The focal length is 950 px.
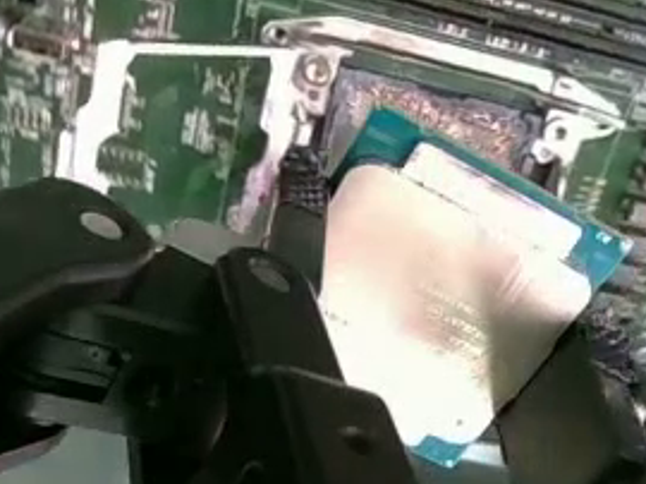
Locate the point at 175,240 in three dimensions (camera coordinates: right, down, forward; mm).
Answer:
(-18, 0, 121)

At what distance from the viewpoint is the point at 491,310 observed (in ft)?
0.485

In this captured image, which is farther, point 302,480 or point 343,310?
point 343,310

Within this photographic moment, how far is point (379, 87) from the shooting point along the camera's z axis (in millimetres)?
269

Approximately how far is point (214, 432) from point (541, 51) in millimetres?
189

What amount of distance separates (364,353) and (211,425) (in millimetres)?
50

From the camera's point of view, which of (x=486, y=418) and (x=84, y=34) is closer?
(x=486, y=418)

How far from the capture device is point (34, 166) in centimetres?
28.9

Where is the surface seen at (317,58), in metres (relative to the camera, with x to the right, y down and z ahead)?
(-0.001, -0.048, 0.262)

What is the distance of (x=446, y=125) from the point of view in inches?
10.74

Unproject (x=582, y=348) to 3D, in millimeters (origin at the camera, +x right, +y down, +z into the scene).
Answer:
(40, 16, 144)

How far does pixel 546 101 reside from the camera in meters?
0.271

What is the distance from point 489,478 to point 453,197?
7.88 inches

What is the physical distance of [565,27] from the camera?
0.261 metres

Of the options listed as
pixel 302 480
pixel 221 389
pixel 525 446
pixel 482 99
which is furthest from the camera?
pixel 482 99

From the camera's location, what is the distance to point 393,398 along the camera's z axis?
15.7 cm

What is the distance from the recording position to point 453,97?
26.9 cm

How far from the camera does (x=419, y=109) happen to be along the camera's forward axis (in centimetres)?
27.1

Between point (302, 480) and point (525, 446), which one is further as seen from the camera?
point (525, 446)

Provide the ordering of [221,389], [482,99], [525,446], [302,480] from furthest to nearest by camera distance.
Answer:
[482,99]
[525,446]
[221,389]
[302,480]

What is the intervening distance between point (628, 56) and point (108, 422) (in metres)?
0.204

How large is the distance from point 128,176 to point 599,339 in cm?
17.7

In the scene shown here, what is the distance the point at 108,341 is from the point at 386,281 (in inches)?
2.18
